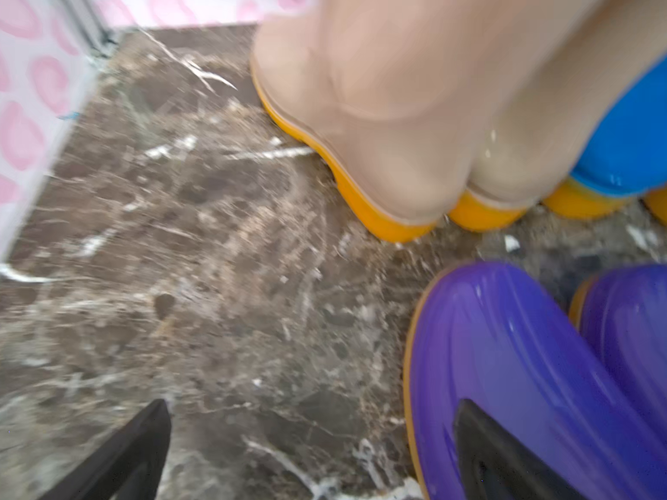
> 0.8 in forward along the gripper axis — would that still leave it short of the purple rain boot seen at [651, 316]?
1) No
2) Yes
2
> To point the jaws dead-on at the purple rain boot seen at [651, 316], how much should they move horizontally and vertically in the gripper frame?
1) 6.3 in right; 0.1 in up
2) 6.3 in left; 0.1 in up
1
